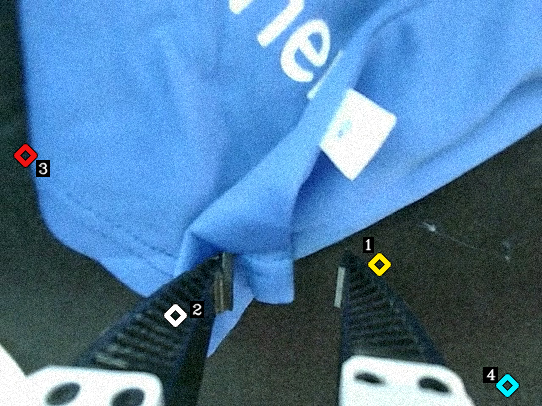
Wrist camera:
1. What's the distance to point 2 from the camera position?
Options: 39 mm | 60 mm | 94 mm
94 mm
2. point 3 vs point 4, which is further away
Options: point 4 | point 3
point 4
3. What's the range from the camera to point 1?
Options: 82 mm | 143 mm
143 mm
